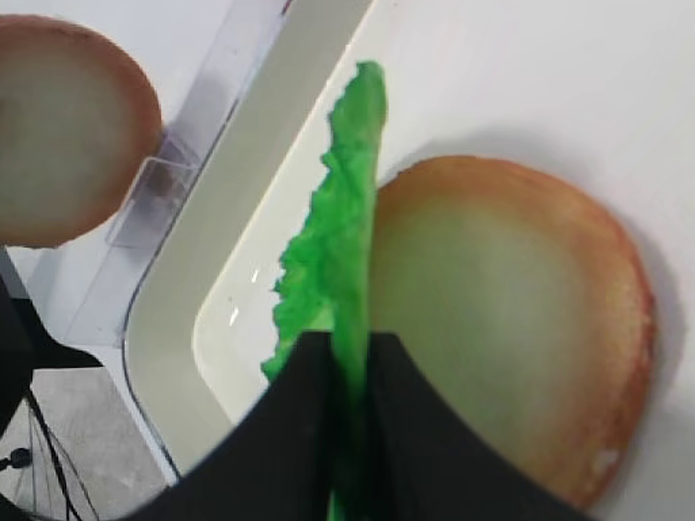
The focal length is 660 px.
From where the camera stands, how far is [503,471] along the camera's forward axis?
75 mm

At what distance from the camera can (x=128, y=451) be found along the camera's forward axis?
1722mm

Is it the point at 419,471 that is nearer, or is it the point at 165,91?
the point at 419,471

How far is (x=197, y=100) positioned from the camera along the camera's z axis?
10.87 inches

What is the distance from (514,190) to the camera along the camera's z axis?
0.536 feet

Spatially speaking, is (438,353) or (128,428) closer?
(438,353)

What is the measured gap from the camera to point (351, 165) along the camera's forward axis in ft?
0.368

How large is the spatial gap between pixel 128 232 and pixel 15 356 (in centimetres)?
15.7

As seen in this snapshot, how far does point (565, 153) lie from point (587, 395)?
0.064 m

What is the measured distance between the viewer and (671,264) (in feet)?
0.503

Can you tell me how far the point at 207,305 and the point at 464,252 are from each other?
12.7 centimetres

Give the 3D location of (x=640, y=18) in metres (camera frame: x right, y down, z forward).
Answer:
(0.073, -0.061, 0.164)

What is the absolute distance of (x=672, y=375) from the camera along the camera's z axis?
0.150 m

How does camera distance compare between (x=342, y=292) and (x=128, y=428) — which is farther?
(x=128, y=428)

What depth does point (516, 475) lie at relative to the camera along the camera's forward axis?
0.242 ft

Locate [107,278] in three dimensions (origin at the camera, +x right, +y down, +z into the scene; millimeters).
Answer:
(-96, 7, 267)

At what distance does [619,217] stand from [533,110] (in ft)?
0.128

